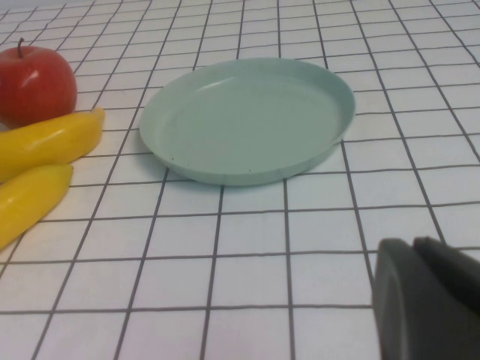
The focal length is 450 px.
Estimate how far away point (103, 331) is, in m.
0.272
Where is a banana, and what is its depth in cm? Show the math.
Pixel: (57, 140)
Endpoints: (45, 121), (56, 164)
Apparent span = √((56 - 45)² + (164 - 121)²) = 44 px
True span ≈ 3.9 cm
Depth = focal length · true span / apparent span = 450 · 3.9 / 44 = 39.9 cm
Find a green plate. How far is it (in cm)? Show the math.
Pixel: (249, 121)
Endpoints: (141, 121), (351, 121)
Apparent span = 351 - 141 = 210 px
True span ≈ 18.7 cm
Depth = focal length · true span / apparent span = 450 · 18.7 / 210 = 40.1 cm
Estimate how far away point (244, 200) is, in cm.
34.8
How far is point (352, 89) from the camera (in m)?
0.461
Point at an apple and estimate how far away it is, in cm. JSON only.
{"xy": [37, 79], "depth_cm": 41.6}
